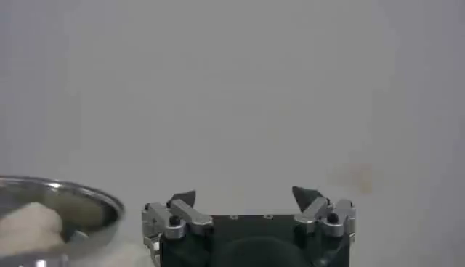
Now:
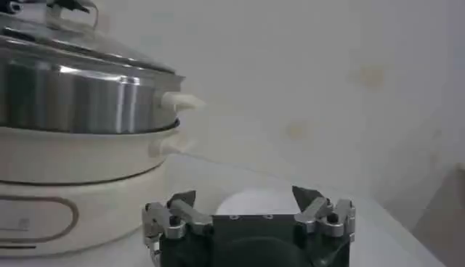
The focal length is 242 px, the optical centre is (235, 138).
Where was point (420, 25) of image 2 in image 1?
[402, 124]
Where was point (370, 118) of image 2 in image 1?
[367, 227]
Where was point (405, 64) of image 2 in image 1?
[395, 165]
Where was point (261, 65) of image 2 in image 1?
[235, 168]
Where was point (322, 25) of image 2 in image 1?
[298, 125]
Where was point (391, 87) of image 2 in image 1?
[385, 190]
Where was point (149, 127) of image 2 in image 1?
out of view
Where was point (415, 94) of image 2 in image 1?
[414, 197]
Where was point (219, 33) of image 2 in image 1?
[190, 135]
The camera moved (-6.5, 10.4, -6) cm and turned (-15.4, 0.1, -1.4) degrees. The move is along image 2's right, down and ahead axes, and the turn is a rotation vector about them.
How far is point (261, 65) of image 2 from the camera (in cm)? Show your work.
Match in image 1: (235, 168)
Lens distortion: small
Corrected for the turn = (235, 168) rotated by (15.4, -0.1, 1.4) degrees = (235, 103)
Shift in y = 103 - 65 = 38 px
Pixels from centre = 103 - 138 = -35 px
Depth = (focal length * move down - pixels from centre * move ahead) / shift = (242 * 10.4 - (-35) * (-6)) / 38 = (2516.8 - 210) / 38 = 2306.8 / 38 = 60.7 cm
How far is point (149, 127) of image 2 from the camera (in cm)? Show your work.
Match in image 1: out of view, so can't triangulate
Estimated depth ≈ 28.6 cm
